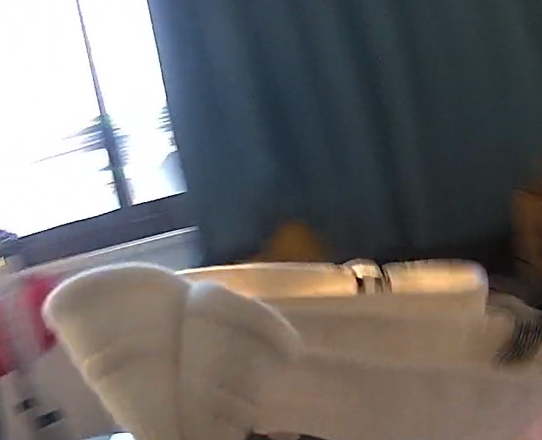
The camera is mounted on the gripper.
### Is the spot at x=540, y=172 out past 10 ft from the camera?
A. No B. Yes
A

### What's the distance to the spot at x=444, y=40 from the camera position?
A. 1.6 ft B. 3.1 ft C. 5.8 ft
C

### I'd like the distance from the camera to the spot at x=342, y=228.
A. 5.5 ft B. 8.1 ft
A

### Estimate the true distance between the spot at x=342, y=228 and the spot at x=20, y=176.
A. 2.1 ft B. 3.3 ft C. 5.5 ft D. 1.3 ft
B

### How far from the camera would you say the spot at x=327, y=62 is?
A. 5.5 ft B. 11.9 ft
A

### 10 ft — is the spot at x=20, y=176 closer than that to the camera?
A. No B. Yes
B

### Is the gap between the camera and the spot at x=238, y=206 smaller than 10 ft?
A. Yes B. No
A

